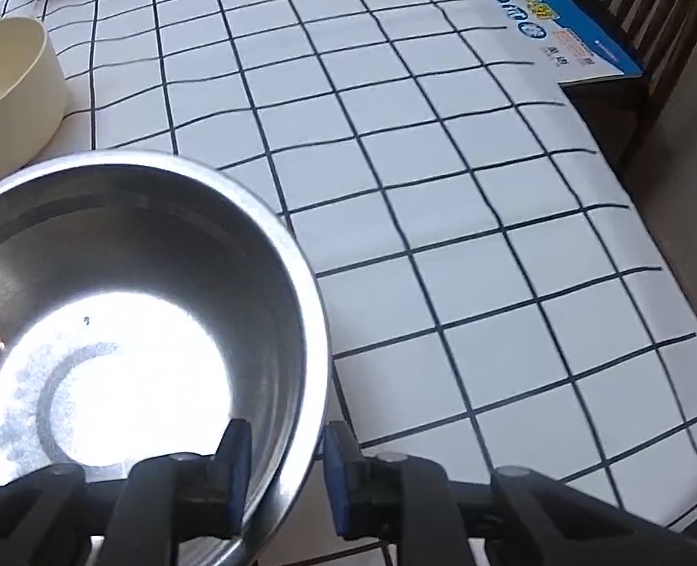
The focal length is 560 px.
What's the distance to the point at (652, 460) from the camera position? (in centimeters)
19.8 cm.

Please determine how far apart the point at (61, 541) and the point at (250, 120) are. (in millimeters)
259 mm.

